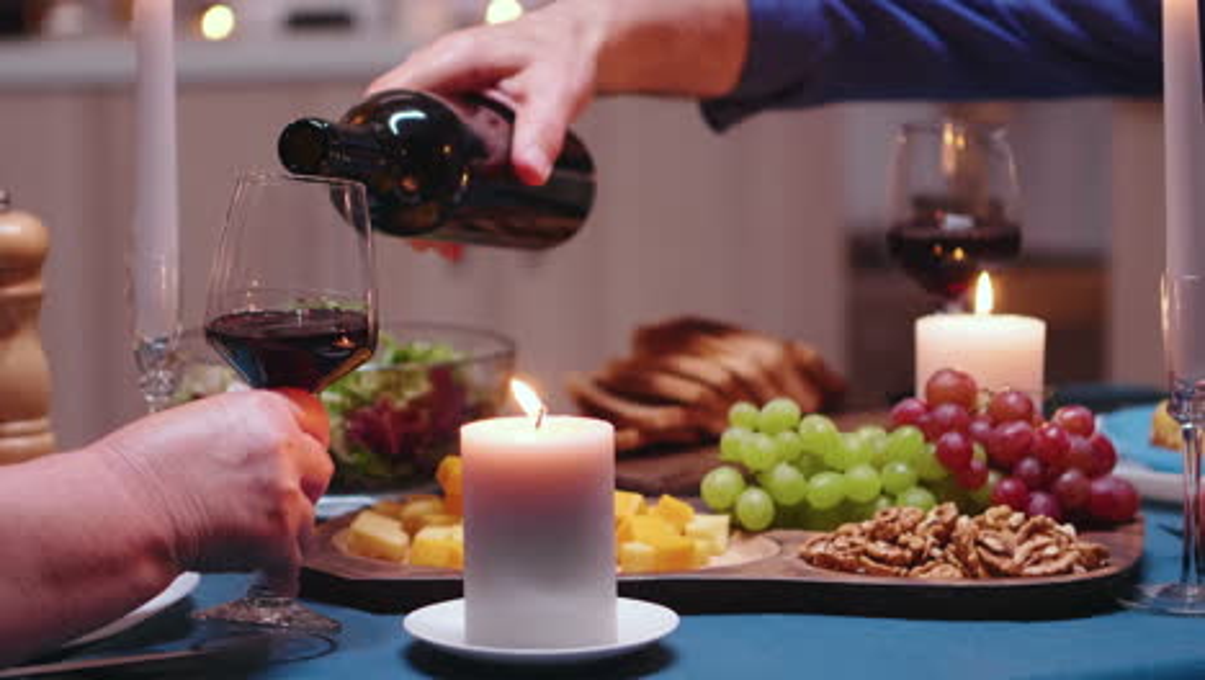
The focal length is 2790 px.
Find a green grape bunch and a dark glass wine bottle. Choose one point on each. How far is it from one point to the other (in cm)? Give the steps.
Green grape bunch: pixel (822, 470), depth ≈ 147.3 cm
Dark glass wine bottle: pixel (444, 171), depth ≈ 158.5 cm
Difference in the image plane ≈ 26.3 cm
Depth difference = 158.5 - 147.3 = 11.2 cm
Straight-line distance = √(difference in the image plane² + depth difference²) = √(26.3² + 11.2²) = 28.6 cm
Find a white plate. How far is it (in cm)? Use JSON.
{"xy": [629, 634], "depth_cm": 124.0}
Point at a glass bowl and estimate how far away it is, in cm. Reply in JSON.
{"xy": [392, 400], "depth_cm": 164.1}
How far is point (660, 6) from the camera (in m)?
1.85
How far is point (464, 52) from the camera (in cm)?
167.0
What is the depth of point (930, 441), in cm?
146.1
